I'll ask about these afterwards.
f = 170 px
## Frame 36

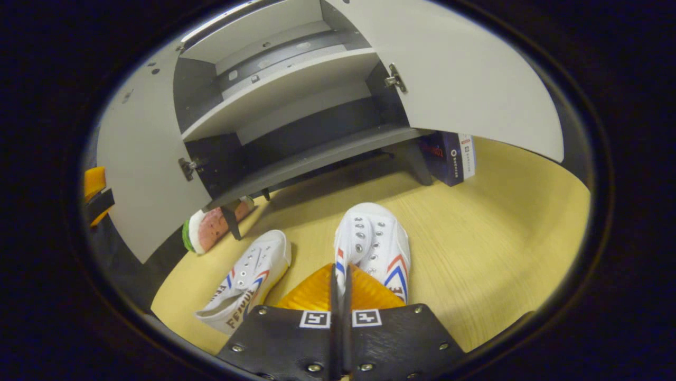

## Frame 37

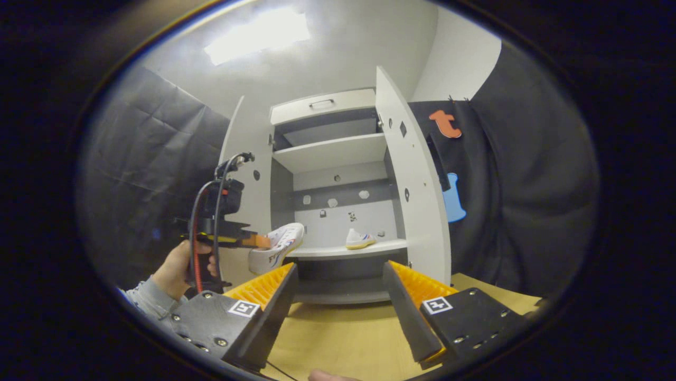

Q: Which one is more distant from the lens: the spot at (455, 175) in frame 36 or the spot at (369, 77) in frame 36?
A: spot at (369, 77) in frame 36
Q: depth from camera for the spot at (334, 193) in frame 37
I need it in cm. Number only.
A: 86.2
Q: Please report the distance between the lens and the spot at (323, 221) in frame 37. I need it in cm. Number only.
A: 83.7
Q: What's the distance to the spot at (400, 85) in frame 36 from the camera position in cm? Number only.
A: 20.2
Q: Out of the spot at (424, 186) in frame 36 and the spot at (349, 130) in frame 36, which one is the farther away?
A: spot at (349, 130) in frame 36
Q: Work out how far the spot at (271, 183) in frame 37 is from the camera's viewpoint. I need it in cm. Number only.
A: 64.3
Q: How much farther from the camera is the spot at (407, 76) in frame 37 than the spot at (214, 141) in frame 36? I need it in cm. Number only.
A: 112.9
